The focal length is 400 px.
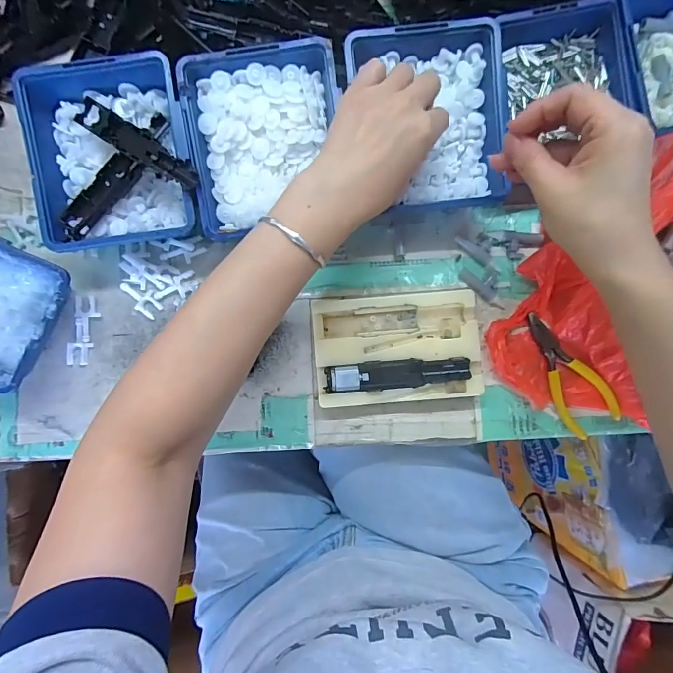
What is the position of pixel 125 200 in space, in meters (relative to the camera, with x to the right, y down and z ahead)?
(-0.178, -0.114, 0.334)

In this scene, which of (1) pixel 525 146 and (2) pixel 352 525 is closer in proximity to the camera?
(1) pixel 525 146

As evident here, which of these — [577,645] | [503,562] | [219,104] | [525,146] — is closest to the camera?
[525,146]

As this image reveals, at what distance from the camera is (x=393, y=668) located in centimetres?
22.2

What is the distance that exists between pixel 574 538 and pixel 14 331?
33.73 inches

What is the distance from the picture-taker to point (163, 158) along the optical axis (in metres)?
0.310

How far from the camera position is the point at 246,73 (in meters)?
0.312

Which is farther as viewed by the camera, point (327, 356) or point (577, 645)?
point (577, 645)

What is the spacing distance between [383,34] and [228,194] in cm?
17.2

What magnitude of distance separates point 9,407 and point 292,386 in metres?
0.249

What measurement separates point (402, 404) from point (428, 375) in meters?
0.038

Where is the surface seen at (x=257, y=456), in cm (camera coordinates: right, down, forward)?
(-8.9, 13.6, 44.5)

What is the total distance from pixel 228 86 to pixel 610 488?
72.3 cm

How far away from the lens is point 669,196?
0.297 metres

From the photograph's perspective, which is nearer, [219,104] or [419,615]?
[419,615]

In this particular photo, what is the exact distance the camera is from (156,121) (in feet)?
1.091

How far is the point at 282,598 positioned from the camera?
34.9 cm

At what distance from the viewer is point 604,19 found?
0.328 meters

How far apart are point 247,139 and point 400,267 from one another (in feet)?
0.544

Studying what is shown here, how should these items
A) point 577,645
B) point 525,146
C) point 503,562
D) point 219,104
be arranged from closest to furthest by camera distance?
point 525,146 → point 219,104 → point 503,562 → point 577,645

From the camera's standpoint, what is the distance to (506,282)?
355 millimetres

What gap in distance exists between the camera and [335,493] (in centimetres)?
43.4

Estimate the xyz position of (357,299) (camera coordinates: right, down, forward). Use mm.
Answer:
(18, -32, 339)
